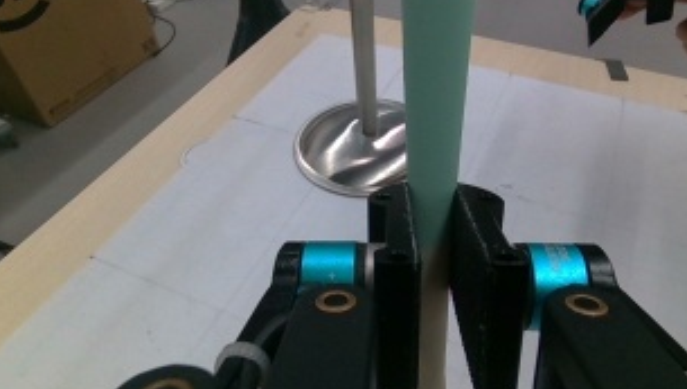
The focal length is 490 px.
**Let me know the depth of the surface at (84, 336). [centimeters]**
37

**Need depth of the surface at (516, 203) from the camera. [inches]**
17

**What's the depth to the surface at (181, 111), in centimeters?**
57

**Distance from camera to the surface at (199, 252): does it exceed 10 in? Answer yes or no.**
Yes

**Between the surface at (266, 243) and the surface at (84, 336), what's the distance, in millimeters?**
146

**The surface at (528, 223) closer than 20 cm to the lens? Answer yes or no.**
No

